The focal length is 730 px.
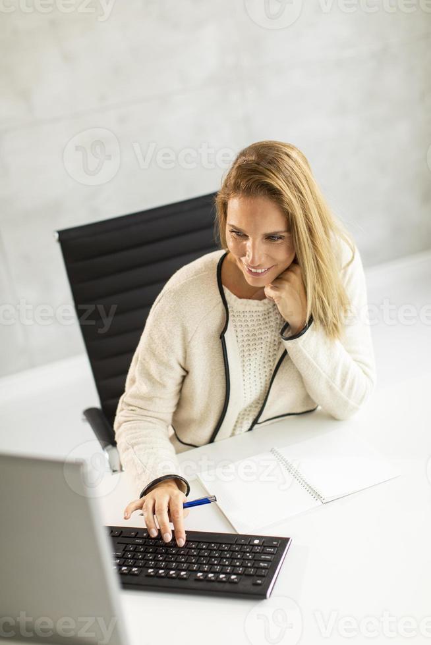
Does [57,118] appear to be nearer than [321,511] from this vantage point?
No

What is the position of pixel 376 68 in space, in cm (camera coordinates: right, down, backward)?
(74, -117, -336)

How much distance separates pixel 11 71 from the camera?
2.85 metres

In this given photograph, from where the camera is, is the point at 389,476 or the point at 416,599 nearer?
the point at 416,599

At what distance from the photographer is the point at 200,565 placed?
1.16 meters

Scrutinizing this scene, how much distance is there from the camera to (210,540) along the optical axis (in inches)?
47.4

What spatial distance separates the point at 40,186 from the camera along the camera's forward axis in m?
3.01

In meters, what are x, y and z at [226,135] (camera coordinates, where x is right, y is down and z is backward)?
(0.05, -0.83, -3.21)

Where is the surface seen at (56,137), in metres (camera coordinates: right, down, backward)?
(-0.65, -0.76, -2.97)

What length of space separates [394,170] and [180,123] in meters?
1.12

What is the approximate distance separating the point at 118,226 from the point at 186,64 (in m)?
1.41

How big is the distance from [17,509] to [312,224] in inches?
35.9

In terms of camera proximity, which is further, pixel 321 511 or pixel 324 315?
pixel 324 315

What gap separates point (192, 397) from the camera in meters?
1.60

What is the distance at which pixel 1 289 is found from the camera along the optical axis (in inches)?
120

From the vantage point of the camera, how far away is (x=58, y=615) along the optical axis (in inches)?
32.1

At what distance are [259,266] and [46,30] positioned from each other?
74.4 inches

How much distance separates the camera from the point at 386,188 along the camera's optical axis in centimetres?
358

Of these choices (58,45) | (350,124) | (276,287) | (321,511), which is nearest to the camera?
(321,511)

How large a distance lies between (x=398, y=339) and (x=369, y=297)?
45 centimetres

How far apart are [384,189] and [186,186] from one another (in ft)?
3.36

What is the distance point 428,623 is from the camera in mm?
1000

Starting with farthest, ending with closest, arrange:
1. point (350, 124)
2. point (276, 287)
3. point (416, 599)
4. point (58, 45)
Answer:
point (350, 124) > point (58, 45) > point (276, 287) > point (416, 599)
